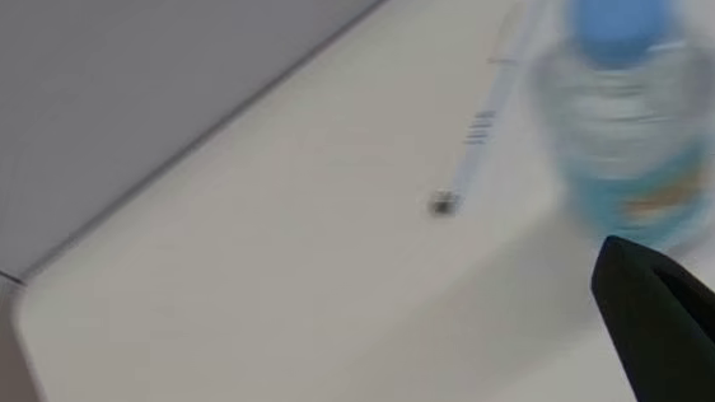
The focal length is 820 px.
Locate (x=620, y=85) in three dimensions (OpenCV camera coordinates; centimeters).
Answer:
(8.6, -3.7, 29.5)

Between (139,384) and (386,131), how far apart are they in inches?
8.42

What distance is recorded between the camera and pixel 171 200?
1.751ft

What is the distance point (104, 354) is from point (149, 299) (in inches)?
1.78

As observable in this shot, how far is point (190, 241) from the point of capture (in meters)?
0.515

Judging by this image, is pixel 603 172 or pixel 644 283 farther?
pixel 603 172

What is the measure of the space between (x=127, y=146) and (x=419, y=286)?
0.203m

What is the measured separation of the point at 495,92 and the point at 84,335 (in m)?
0.293

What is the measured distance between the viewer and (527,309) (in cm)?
43.0

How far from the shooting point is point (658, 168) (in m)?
0.328

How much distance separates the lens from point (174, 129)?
52.3cm

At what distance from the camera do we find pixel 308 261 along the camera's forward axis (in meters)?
0.482

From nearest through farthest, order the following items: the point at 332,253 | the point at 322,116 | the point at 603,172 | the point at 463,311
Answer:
the point at 603,172
the point at 463,311
the point at 332,253
the point at 322,116

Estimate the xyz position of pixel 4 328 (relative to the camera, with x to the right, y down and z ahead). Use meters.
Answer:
(-0.251, 0.090, 0.551)

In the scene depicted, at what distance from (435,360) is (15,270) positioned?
0.962ft

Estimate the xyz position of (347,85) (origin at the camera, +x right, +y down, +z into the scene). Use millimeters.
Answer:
(-8, -70, 526)

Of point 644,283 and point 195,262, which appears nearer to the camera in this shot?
point 644,283

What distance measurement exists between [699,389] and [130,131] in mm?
446

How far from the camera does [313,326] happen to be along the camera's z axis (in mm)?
462

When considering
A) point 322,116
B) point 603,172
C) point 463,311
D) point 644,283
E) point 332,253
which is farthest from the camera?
point 322,116

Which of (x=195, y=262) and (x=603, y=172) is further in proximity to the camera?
(x=195, y=262)

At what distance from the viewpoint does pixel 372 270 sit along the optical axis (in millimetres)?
466

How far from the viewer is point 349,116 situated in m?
0.516
